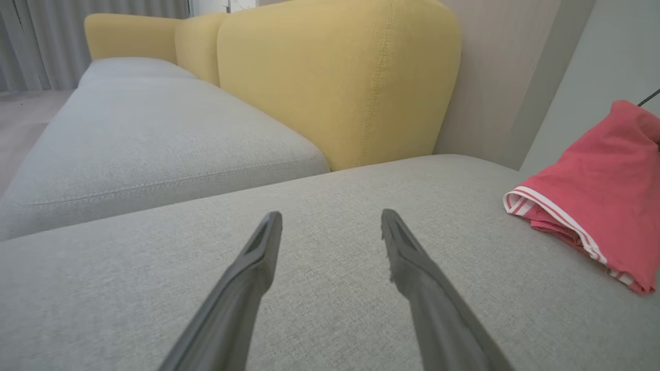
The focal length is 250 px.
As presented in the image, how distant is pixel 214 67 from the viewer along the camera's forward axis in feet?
4.41

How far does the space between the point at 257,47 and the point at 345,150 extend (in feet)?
1.87

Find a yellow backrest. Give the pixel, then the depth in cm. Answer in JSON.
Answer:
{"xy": [335, 77], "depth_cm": 57.7}

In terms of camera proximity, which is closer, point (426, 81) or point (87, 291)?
point (87, 291)

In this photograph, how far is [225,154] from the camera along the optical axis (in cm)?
47.4

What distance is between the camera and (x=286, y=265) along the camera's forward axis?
0.20 metres

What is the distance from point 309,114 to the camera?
685 mm

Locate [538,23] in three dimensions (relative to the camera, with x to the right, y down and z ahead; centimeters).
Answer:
(44.7, -37.3, 51.4)

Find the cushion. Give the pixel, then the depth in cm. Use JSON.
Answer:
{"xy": [155, 289], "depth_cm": 17.2}

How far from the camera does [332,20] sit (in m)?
0.56

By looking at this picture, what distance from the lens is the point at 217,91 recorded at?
0.99 m

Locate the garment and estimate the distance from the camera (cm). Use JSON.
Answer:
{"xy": [603, 180], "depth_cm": 27.6}

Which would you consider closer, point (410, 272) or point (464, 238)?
point (410, 272)

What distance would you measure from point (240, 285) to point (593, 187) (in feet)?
1.30

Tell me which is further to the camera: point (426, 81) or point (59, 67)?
point (59, 67)

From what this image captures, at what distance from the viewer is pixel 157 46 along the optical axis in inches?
81.58

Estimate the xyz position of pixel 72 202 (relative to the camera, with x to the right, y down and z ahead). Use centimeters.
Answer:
(-36.0, 0.8, 33.4)

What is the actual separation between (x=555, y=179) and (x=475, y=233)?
14.4 centimetres

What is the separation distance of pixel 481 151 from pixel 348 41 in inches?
17.35

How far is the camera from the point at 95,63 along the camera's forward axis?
1596mm
